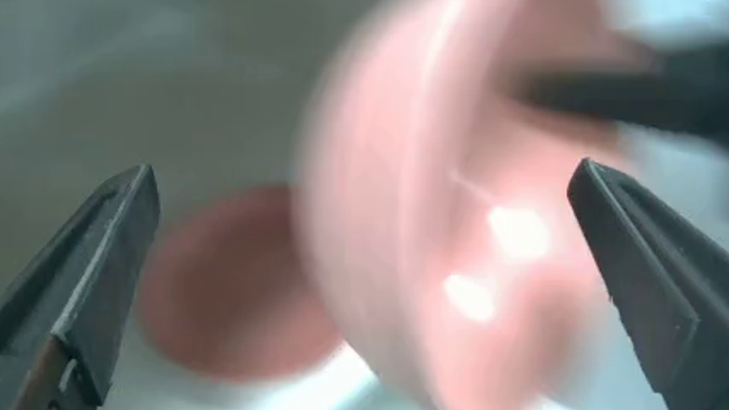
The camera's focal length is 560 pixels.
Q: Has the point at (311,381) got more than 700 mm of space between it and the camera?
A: No
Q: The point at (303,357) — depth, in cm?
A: 33.1 cm
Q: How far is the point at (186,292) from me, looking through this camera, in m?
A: 0.350 m
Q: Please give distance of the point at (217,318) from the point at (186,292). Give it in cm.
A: 2.8 cm
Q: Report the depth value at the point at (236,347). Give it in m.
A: 0.332 m
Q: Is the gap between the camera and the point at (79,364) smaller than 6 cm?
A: No
